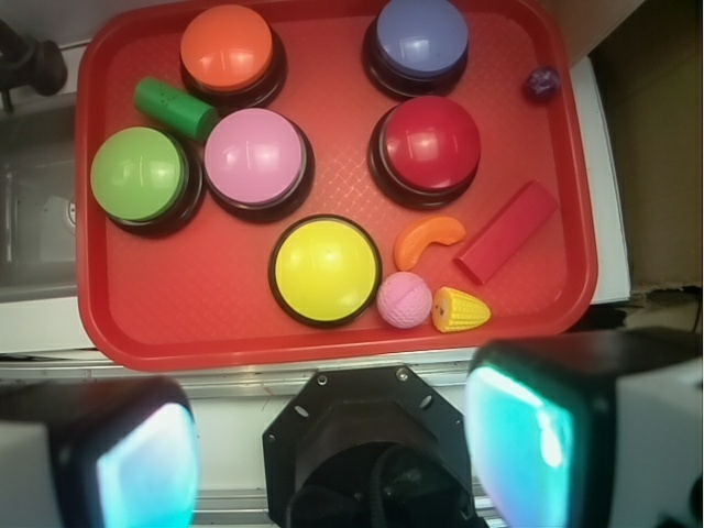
Operator: What is the true 3D distance from the small red rectangular block at (x=507, y=230) to the pink ball at (x=404, y=299) (metres)? Return JSON.
Robot: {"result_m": 0.104}
Operator: Is it more than 0.1m from the camera to the corn toy at (x=459, y=310)? Return JSON.
Robot: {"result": true}
Operator: How far from the camera would you say the spot at pixel (x=231, y=219) is (metres)? Return JSON.
Robot: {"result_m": 0.291}
Operator: Depth estimate for the orange curved toy at (x=427, y=242), please. Use metres. Return JSON.
Robot: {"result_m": 0.281}
Operator: Tell me the distance from the viewpoint to the red tray at (x=221, y=329). Use metres. Return JSON.
Robot: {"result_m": 0.287}
Operator: What's the distance to the red button at (x=427, y=145) from the camera position (metres)? Return JSON.
Robot: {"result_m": 0.259}
Operator: What's the range from the camera to the spot at pixel (x=142, y=76) (metres)? Return JSON.
Robot: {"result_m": 0.300}
Operator: Tell me the distance from the viewpoint to the pink ball at (x=404, y=299). Use metres. Return JSON.
Robot: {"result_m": 0.258}
